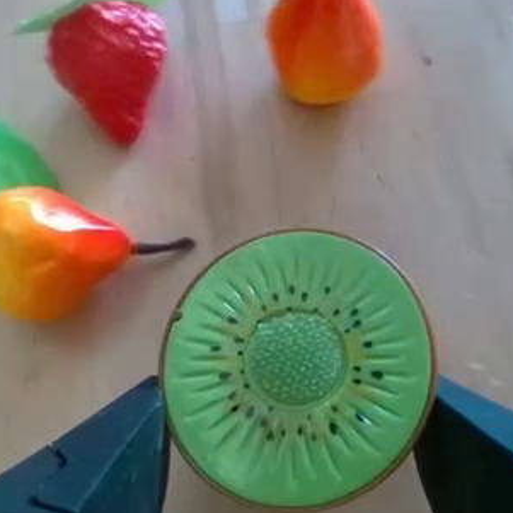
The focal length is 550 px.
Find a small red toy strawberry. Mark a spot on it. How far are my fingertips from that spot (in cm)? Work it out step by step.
Where the fingertips would meet: pixel (299, 392), depth ~ 10.9 cm
Small red toy strawberry: pixel (108, 40), depth ~ 14.0 cm
Ahead = object depth - fingertip depth = 14.0 - 10.9 = 3.1 cm
Right of the fingertips ~ -4.6 cm
Down from the fingertips ~ -8.5 cm
Total distance = sqrt(ahead**2 + right**2 + down**2) = sqrt(3.1**2 + (-4.6)**2 + (-8.5)**2) = 10.1 cm
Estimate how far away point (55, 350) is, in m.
0.139
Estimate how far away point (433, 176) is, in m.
0.145
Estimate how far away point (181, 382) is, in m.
0.098
